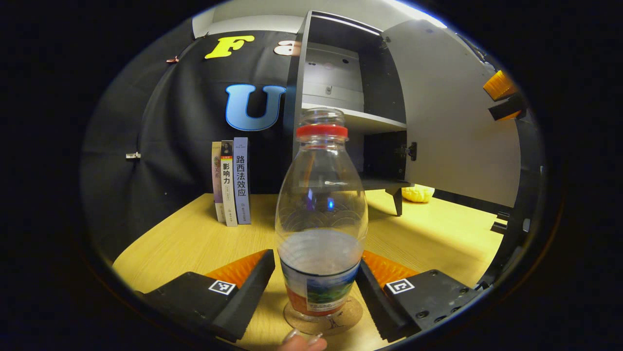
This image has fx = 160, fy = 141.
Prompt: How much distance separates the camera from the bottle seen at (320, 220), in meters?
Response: 0.090 meters.

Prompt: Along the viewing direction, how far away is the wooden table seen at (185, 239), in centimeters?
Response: 26.3 centimeters.

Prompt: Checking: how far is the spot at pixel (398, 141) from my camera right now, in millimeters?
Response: 454 millimeters.

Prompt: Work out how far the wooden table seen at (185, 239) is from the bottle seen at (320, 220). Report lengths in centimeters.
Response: 38.3 centimeters.

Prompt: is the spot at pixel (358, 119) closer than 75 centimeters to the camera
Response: Yes.

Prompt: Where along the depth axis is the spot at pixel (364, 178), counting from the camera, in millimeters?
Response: 485 millimeters.

